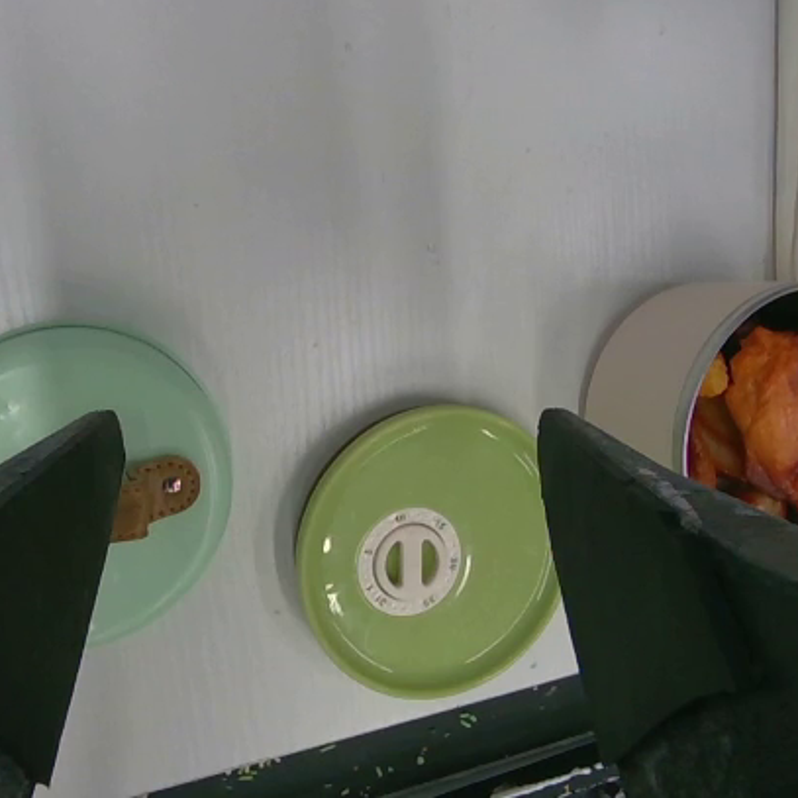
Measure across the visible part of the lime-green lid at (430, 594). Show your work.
Real span: about 11.4 cm
Edge pixels: (401, 413), (446, 694)
Span in pixels = sqrt((446 - 401)^2 + (694 - 413)^2) = 285 px
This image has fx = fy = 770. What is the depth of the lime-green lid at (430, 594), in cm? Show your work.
Depth = focal length * real span / span in pixels = 770 * 11.4 / 285 = 30.8 cm
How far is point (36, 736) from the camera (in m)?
0.107
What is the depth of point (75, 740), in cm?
27.1
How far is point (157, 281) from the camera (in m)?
0.268
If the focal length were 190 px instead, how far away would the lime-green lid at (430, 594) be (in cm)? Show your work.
Depth = focal length * real span / span in pixels = 190 * 11.4 / 285 = 7.6 cm
